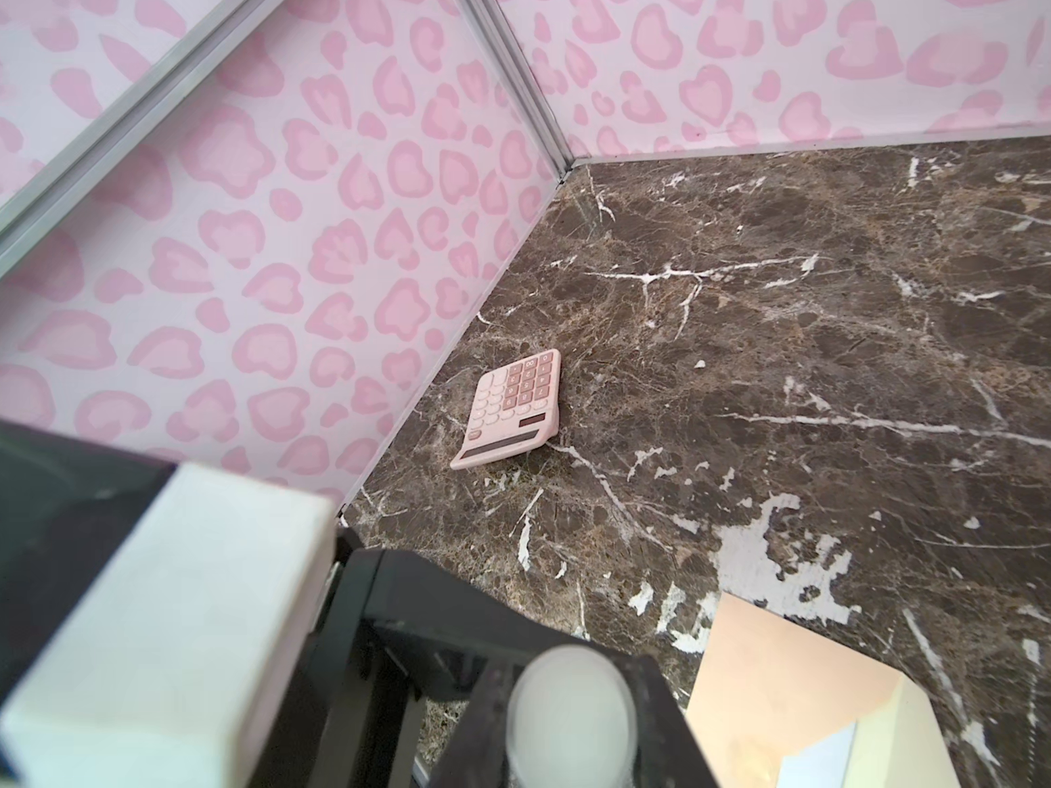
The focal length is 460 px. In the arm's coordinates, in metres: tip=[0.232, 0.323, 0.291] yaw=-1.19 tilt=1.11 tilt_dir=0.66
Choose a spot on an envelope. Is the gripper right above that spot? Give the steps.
Envelope: pixel (787, 678)
Where the gripper would land: (769, 676)
Error right in the picture ≈ 0.011 m
Error up in the picture ≈ -0.001 m
Picture right, in the arm's axes = (cos(yaw), sin(yaw)) = (cos(-1.19), sin(-1.19)) = (0.372, -0.928)
Picture up, in the arm's axes = (-sin(yaw), cos(yaw)) = (0.928, 0.372)
Move = error right × picture right + error up × picture up = 0.011 × (0.372, -0.928) + (-0.001) × (0.928, 0.372) = (0.003, -0.011) m
Target = tip + move = (0.232, 0.323) + (0.003, -0.011) = (0.235, 0.312) m
Distance to move = √(0.003² + (-0.011)²) = 0.011 m
Lined up (within 0.02 m)? 0.011 < 0.02, so yes
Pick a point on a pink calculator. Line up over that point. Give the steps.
Pink calculator: pixel (513, 408)
Where the gripper would land: (769, 676)
Error right in the picture ≈ -0.216 m
Error up in the picture ≈ 0.249 m
Picture right, in the arm's axes = (cos(yaw), sin(yaw)) = (cos(-1.19), sin(-1.19)) = (0.372, -0.928)
Picture up, in the arm's axes = (-sin(yaw), cos(yaw)) = (0.928, 0.372)
Move = error right × picture right + error up × picture up = -0.216 × (0.372, -0.928) + 0.249 × (0.928, 0.372) = (0.151, 0.293) m
Target = tip + move = (0.232, 0.323) + (0.151, 0.293) = (0.383, 0.616) m
Distance to move = √(0.151² + 0.293²) = 0.330 m
Already lined up (within 0.02 m)? 0.330 ≥ 0.02, so no
